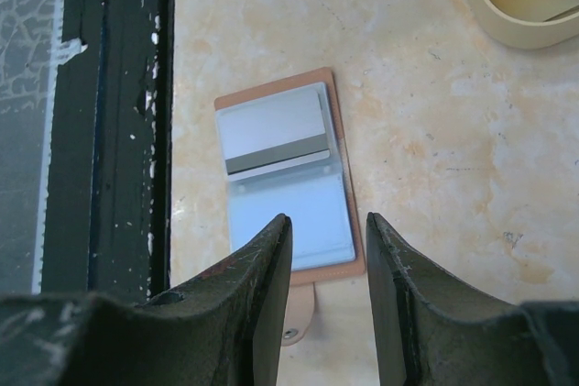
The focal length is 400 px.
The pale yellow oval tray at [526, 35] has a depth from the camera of 0.249 m.
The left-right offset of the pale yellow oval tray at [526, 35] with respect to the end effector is 0.123 m to the right.
